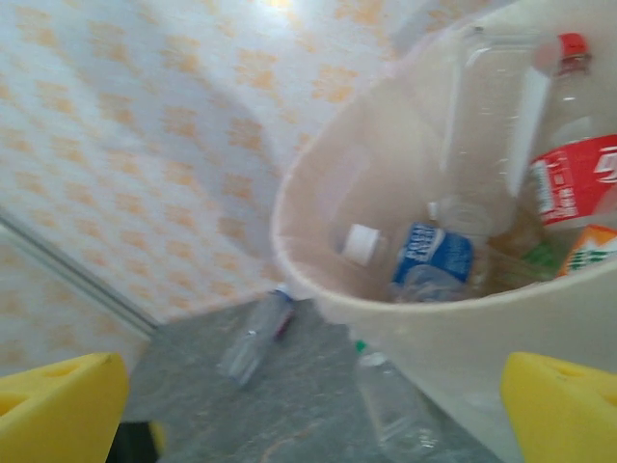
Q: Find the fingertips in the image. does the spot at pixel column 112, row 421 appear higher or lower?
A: Lower.
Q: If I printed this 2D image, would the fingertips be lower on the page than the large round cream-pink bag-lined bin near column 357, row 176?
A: Yes.
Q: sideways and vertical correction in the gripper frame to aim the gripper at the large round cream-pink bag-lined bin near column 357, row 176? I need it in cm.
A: 3.9cm right; 3.0cm down.
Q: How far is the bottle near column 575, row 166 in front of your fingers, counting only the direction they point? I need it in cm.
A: 15.1cm.
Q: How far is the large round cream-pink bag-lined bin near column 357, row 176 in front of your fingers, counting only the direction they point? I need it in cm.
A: 24.7cm.
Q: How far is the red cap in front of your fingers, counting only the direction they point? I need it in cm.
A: 21.2cm.
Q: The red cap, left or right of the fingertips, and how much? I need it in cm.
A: 17.5cm right.
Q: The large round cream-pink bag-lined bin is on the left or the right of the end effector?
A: Right.
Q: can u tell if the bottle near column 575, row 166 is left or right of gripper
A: Right.
